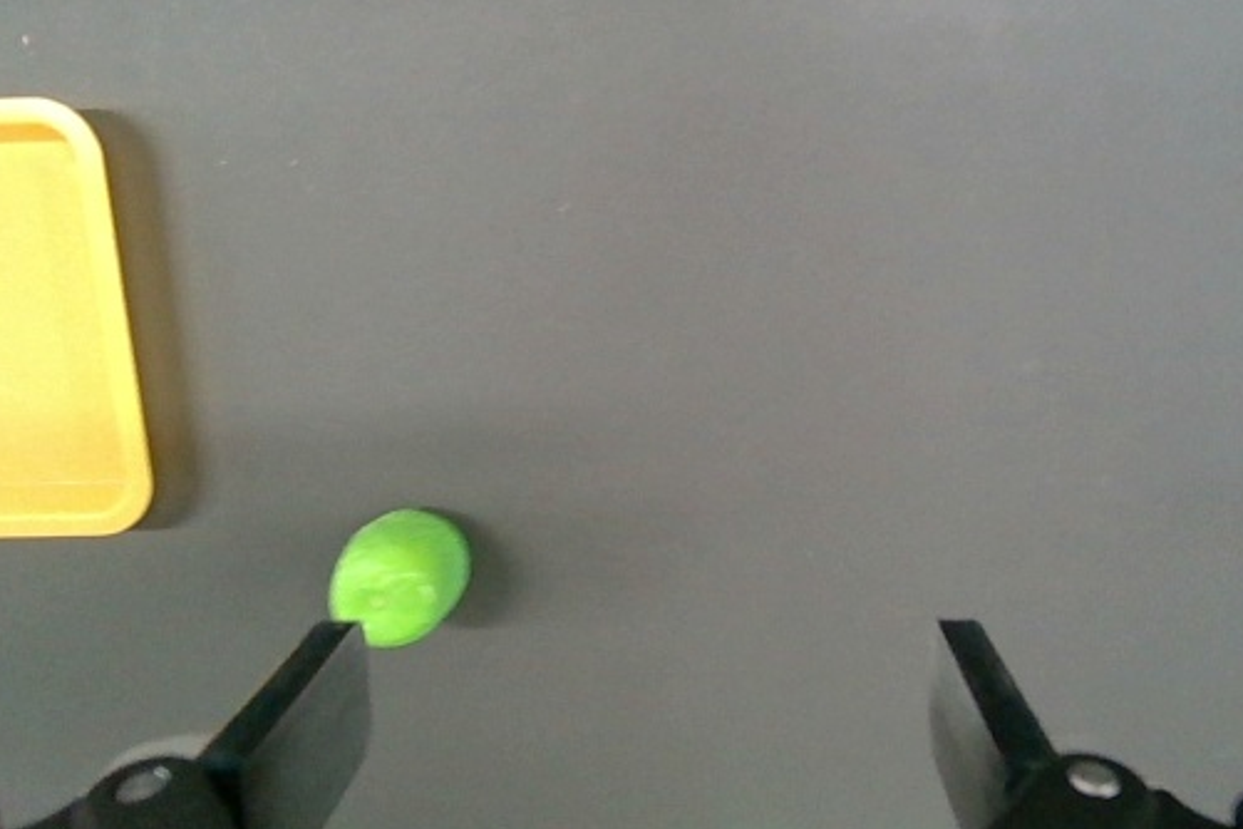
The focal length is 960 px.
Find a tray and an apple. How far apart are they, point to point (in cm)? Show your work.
Tray: at (13, 326), depth ≈ 59.6 cm
Apple: at (400, 579), depth ≈ 55.1 cm
Offset in the image plane ≈ 29.6 cm
Depth offset = 59.6 - 55.1 = 4.5 cm
Straight-line distance = sqrt(offset in the image plane^2 + depth offset^2) = sqrt(29.6^2 + 4.5^2) = 29.9 cm
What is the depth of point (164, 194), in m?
0.578
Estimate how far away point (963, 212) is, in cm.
55.9
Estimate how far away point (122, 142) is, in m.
0.573
